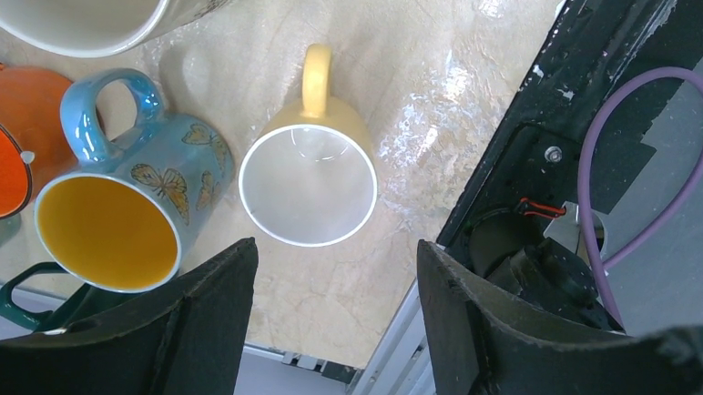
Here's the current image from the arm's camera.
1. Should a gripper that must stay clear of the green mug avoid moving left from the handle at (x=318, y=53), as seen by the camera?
yes
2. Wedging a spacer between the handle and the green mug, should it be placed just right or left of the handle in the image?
left
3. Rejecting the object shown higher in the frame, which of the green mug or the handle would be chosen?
the green mug
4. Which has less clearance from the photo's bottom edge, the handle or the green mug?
the green mug
